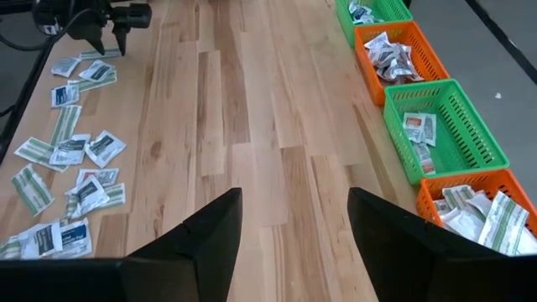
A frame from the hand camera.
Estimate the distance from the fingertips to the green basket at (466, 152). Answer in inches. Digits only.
15.2
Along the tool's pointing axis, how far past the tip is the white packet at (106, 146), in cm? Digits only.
31.6
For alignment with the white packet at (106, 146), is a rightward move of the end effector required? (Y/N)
N
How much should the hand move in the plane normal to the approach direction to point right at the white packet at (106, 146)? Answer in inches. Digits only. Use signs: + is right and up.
[-11.1, -3.6]
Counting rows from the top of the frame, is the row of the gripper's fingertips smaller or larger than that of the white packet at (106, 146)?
larger
